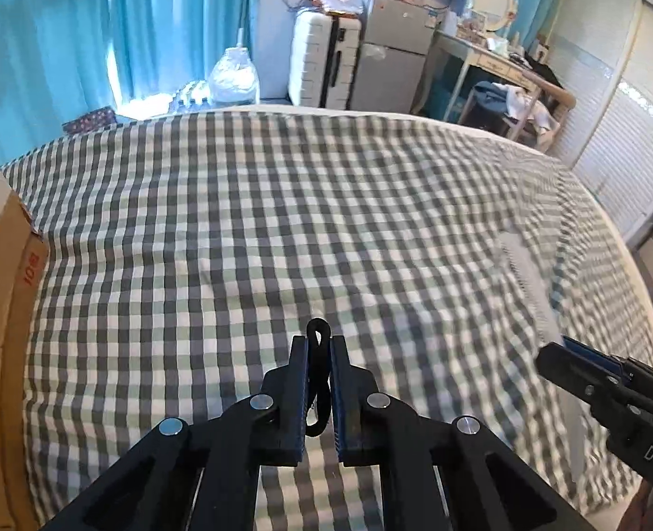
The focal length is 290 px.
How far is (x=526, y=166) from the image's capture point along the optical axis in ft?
1.127

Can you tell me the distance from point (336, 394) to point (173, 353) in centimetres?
12.9

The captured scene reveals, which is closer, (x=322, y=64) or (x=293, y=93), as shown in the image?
(x=322, y=64)

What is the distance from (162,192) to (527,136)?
1713mm

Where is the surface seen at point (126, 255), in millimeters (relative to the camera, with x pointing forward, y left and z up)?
(189, 155, 8)

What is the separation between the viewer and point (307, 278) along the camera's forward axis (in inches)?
8.21

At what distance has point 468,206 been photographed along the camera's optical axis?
0.882 feet

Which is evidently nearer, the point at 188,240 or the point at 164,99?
the point at 188,240

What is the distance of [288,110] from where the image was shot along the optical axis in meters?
0.299

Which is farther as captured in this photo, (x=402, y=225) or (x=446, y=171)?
(x=446, y=171)

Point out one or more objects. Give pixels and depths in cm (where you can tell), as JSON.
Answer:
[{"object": "comb", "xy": [525, 278], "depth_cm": 24.5}, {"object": "grey cabinet", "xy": [394, 63], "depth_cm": 126.6}, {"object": "checked cloth", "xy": [280, 240], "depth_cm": 22.3}, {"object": "black hair tie", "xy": [318, 376]}, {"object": "cluttered desk", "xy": [508, 63], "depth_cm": 120.4}, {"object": "white suitcase", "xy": [322, 63], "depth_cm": 120.9}]

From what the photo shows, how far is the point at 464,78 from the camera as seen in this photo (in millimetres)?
1301

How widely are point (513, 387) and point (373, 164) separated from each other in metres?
0.242

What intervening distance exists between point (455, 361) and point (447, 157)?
0.724ft

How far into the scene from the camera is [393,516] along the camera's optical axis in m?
0.043

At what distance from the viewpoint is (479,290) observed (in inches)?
8.97

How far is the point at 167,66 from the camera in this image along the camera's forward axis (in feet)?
4.288

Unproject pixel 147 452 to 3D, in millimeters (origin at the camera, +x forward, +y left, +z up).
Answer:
(53, 45, -48)
